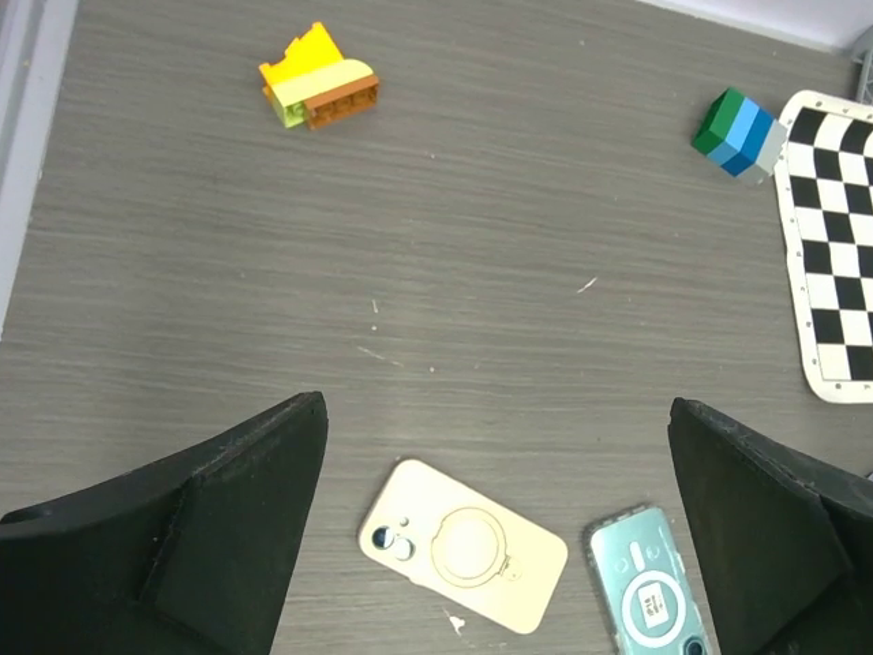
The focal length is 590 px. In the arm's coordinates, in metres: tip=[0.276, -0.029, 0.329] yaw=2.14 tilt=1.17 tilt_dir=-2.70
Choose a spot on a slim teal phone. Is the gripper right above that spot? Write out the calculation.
Slim teal phone: pixel (632, 553)
Spot straight below the gripper: (380, 465)
Error right in the image ≈ 0.202 m
Error up in the image ≈ -0.067 m
Image right, in the arm's axes = (cos(yaw), sin(yaw)) = (cos(2.14), sin(2.14)) = (-0.539, 0.842)
Image up, in the arm's axes = (-sin(yaw), cos(yaw)) = (-0.842, -0.539)
Move = error right × image right + error up × image up = 0.202 × (-0.539, 0.842) + (-0.067) × (-0.842, -0.539) = (-0.052, 0.206) m
Goal = tip + move = (0.276, -0.029) + (-0.052, 0.206) = (0.224, 0.177) m
Distance to move = √((-0.052)² + 0.206²) = 0.212 m
Lined up (within 0.02 m)? 0.212 ≥ 0.02, so no
